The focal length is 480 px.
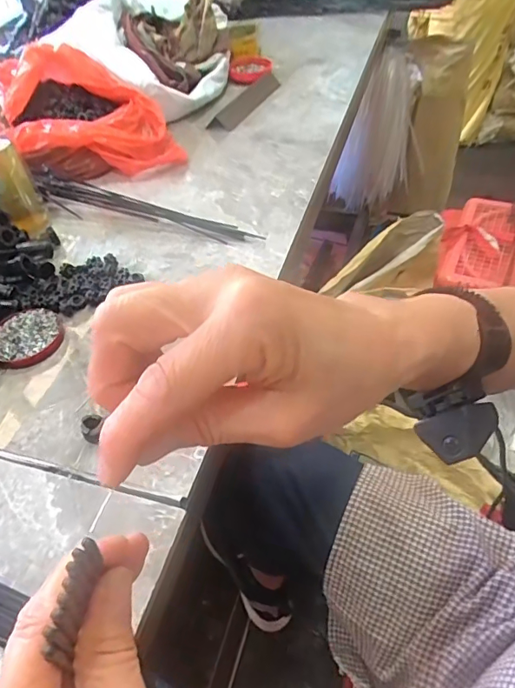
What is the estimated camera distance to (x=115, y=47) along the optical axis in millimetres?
851

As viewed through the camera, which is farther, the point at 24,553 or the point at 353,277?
the point at 353,277

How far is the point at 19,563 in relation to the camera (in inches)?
14.78

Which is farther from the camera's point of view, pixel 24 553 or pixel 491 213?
pixel 491 213

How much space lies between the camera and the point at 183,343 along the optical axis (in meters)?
0.166

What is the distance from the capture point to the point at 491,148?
77.71 inches

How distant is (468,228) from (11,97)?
89.9 cm

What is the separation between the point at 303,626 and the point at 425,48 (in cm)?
149.4

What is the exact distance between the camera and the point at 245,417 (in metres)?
0.184

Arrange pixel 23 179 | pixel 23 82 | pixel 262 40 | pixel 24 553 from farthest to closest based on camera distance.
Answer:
1. pixel 262 40
2. pixel 23 82
3. pixel 23 179
4. pixel 24 553

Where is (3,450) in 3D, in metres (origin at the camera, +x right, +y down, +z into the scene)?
(-0.239, 0.100, 0.448)

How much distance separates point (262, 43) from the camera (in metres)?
1.081

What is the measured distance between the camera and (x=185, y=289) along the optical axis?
7.10 inches

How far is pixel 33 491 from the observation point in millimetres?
419

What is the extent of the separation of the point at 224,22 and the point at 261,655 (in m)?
1.280

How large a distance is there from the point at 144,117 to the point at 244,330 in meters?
0.780

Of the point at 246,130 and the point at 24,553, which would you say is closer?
the point at 24,553

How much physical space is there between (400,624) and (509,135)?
215.0 centimetres

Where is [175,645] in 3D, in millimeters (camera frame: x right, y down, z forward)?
(-162, 596, 935)

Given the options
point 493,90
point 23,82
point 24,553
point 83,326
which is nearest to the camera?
point 24,553

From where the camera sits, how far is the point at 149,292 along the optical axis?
17.7 centimetres

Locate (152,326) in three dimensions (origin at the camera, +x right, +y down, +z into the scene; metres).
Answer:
(-0.038, -0.006, 0.177)

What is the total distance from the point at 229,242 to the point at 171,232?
86 mm
